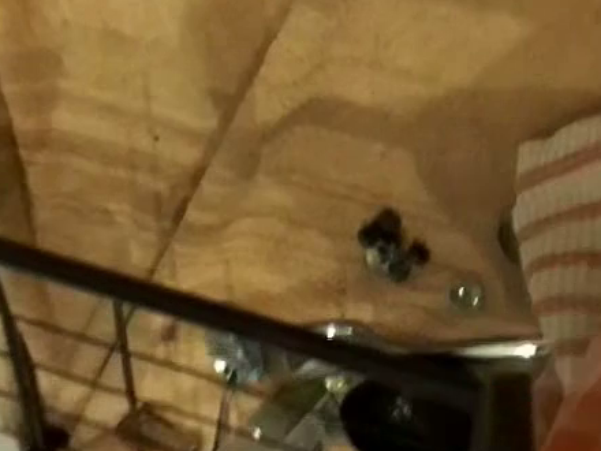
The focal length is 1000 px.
The estimated depth of pixel (522, 23) from the camera is 0.49 m.
The camera is separated from pixel (344, 178) by 0.58 m.
The segment joining pixel (316, 179) and pixel (122, 407) has a length of 0.26 m.
The camera sees pixel (316, 179) at a depth of 0.59 m.
The actual distance between pixel (344, 178) and pixel (171, 59) is close to 0.12 m.
By my estimate, pixel (272, 41) is 0.54 m from the camera.
Measured from the camera, the closer of pixel (122, 407) and pixel (374, 152) is pixel (374, 152).
